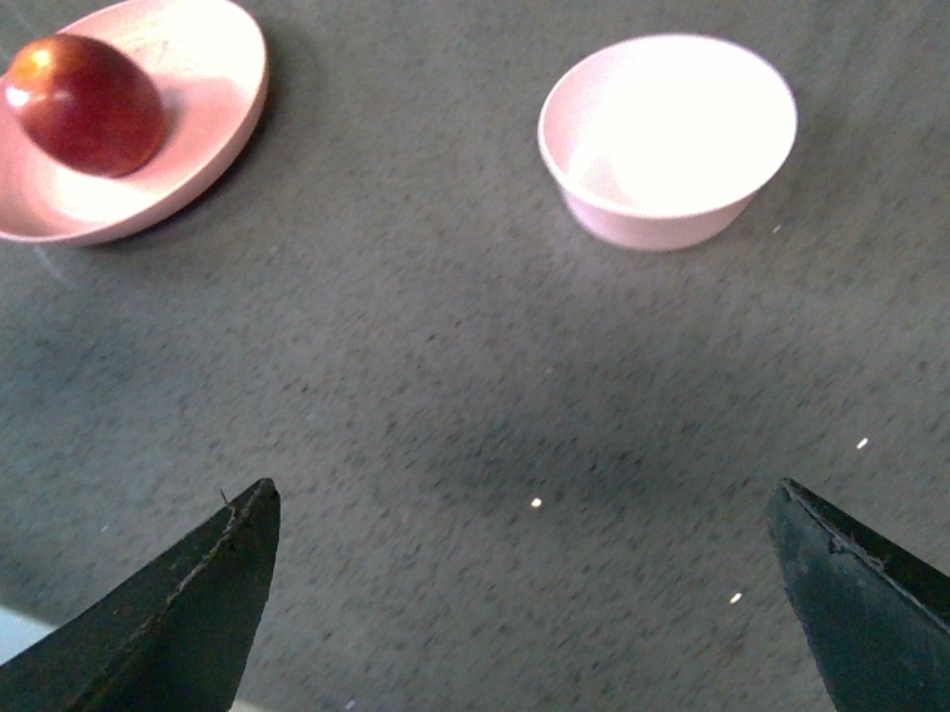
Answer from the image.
From the wrist camera, does the apple located at (x=86, y=104) show up left or right of the gripper?
=> left
where's the bowl located at (x=664, y=132) from the tool tip, lateral vertical and depth
=> 3.9in right, 0.6in up and 11.1in forward
What advance is still needed to bring the fingertips level with the apple located at (x=86, y=104)?
=> 11.6in
how much up/down does the arm need to go, in the gripper's frame, to face the apple located at (x=86, y=104) straight on
=> 1.2in up
